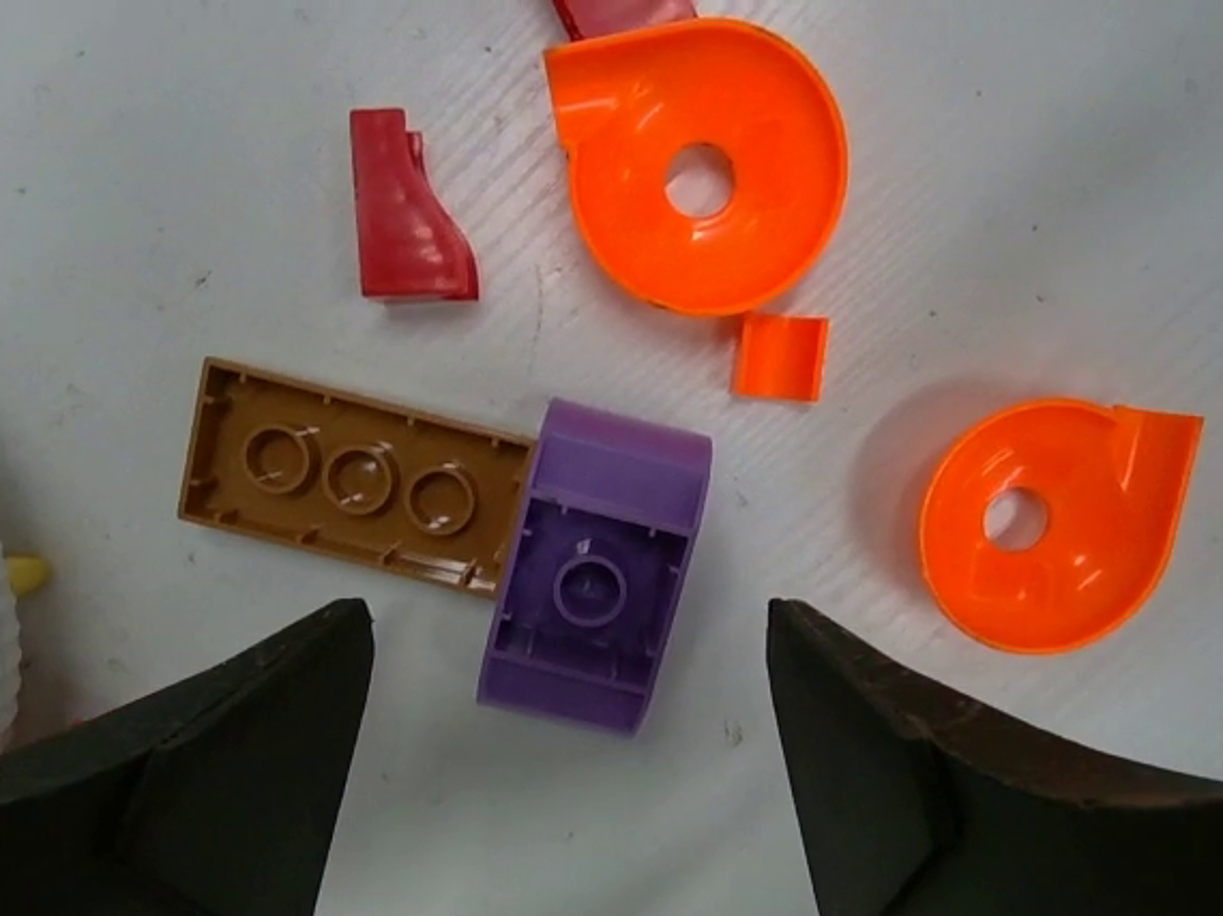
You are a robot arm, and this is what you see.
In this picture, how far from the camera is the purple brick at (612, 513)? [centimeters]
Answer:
Maybe 14.7 centimeters.
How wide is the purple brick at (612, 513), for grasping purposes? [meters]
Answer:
Looks like 0.031 meters.
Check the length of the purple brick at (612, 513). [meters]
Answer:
Somewhere around 0.057 meters.
